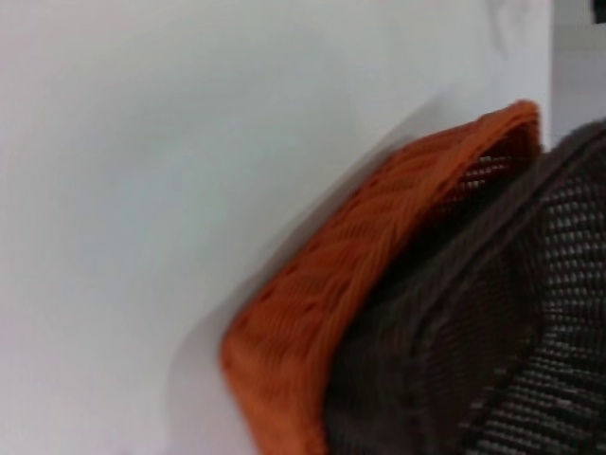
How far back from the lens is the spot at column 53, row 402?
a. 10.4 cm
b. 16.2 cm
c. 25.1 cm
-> c
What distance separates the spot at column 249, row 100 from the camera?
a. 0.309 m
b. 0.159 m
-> a
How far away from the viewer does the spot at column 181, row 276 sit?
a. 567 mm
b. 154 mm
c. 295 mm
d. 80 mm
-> c
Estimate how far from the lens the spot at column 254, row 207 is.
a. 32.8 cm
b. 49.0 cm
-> a
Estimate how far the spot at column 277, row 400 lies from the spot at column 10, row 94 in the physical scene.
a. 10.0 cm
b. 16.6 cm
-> b
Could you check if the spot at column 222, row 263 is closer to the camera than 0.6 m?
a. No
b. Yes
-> b
